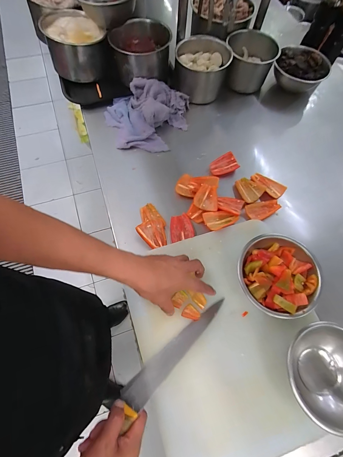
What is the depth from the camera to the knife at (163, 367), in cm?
39.9
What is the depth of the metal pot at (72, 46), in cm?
69.7
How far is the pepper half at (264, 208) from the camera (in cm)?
57.3
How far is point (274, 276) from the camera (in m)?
0.434
